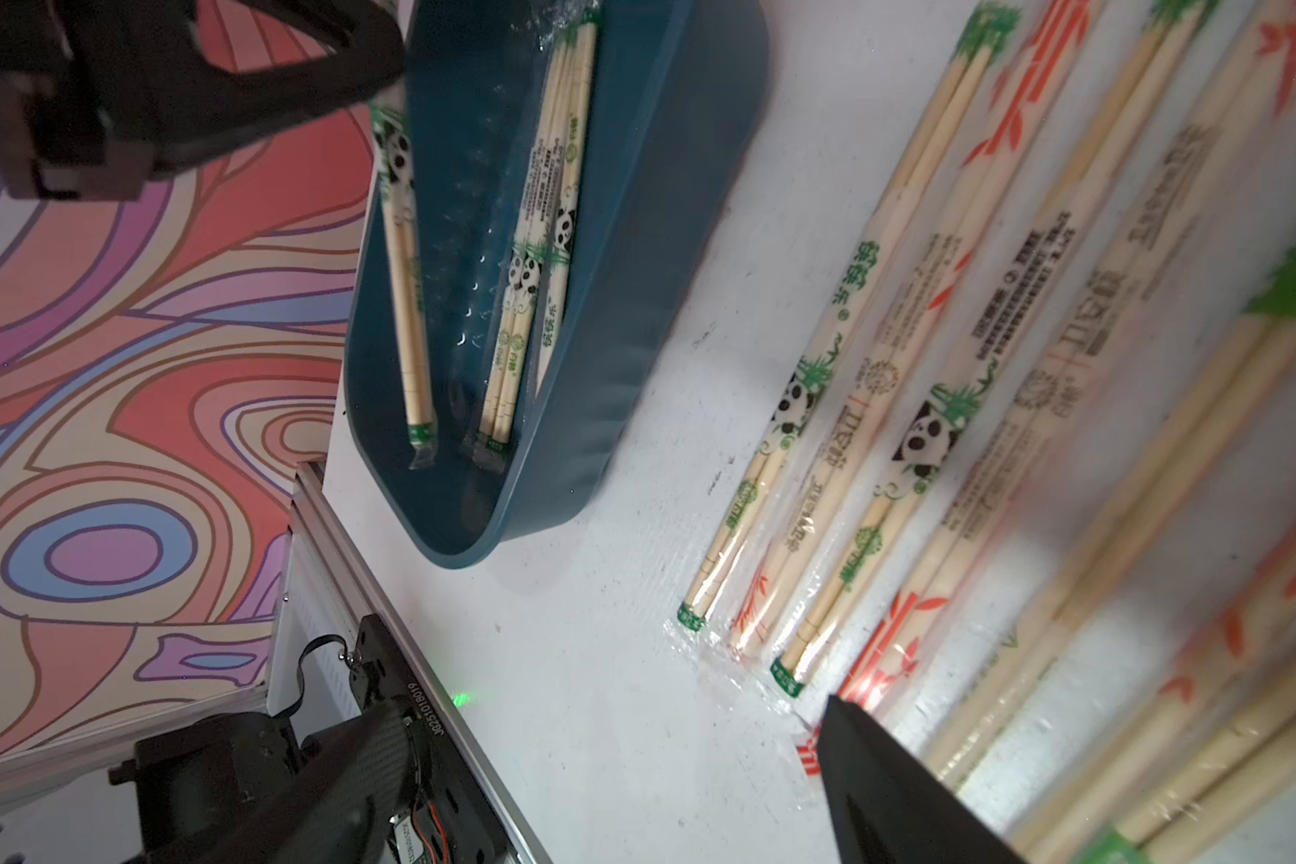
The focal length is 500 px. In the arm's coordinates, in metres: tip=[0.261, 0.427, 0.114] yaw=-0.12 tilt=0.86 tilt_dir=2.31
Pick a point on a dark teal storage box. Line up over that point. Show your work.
Dark teal storage box: pixel (678, 94)
Where the gripper would land: (814, 623)
Gap right in the image: about -0.016 m
Gap up in the image: about 0.147 m
Image right, in the arm's axes = (cos(yaw), sin(yaw)) = (cos(-0.12), sin(-0.12)) = (0.993, -0.120)
Image up, in the arm's axes = (-sin(yaw), cos(yaw)) = (0.120, 0.993)
Move = gap right * image right + gap up * image up = -0.016 * (0.993, -0.120) + 0.147 * (0.120, 0.993) = (0.002, 0.148) m
New position = tip + move = (0.261, 0.427) + (0.002, 0.148) = (0.263, 0.575) m
Distance to move = sqrt(0.002^2 + 0.148^2) = 0.148 m
Lined up before moving (within 0.02 m)? 0.148 >= 0.02, so no
